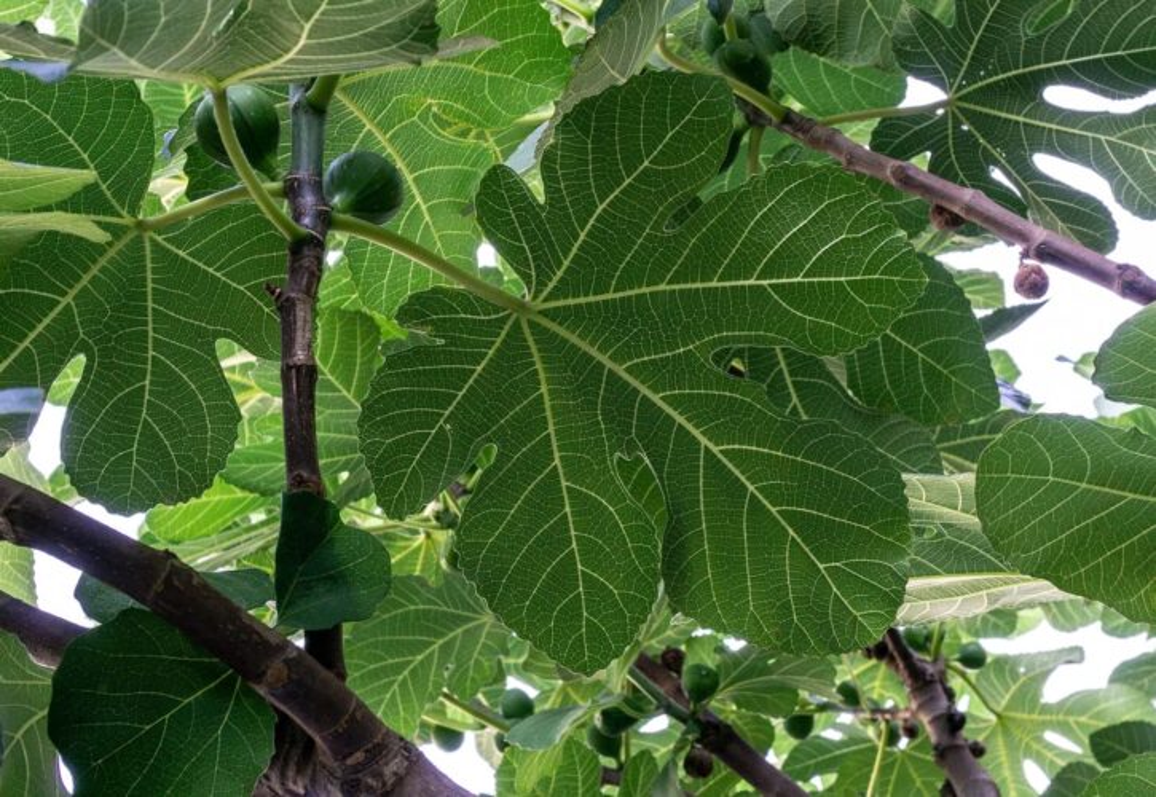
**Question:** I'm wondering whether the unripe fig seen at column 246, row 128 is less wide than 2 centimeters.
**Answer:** no

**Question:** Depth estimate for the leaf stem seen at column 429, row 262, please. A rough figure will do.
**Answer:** approx. 78 centimeters

